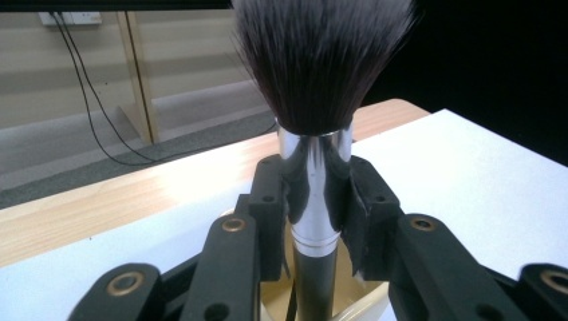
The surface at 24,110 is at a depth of one hundred four centimetres.
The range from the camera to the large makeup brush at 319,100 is seven centimetres.
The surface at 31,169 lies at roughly one hundred eighteen centimetres from the camera.
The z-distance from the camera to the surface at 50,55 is one hundred one centimetres.
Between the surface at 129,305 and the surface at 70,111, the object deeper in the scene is the surface at 70,111.
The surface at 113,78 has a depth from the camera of one hundred eighteen centimetres.
